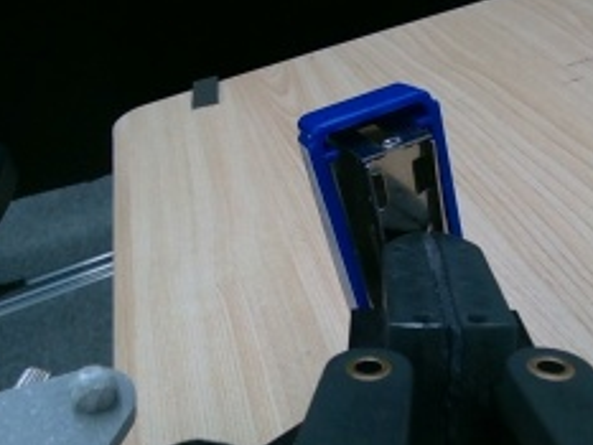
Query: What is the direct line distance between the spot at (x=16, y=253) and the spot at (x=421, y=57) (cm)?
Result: 140.2 cm
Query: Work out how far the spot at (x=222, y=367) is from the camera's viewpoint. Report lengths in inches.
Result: 9.2 in
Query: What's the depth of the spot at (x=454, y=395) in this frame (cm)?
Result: 7.6 cm
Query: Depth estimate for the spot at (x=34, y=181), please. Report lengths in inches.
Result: 57.5 in
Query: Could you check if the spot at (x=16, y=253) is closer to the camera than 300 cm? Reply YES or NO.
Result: YES
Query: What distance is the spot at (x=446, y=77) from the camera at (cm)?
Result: 37.9 cm
